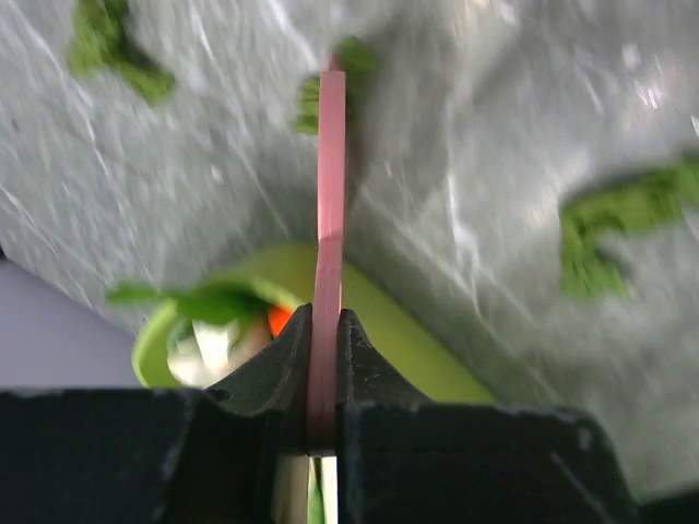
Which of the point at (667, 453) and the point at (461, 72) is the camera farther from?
The point at (667, 453)
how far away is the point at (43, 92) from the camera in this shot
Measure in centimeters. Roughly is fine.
34cm
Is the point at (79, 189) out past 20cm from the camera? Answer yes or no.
Yes
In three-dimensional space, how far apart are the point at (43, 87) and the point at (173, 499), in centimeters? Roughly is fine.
41cm
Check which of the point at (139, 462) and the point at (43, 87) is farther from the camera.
The point at (43, 87)
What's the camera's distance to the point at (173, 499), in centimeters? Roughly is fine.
3cm
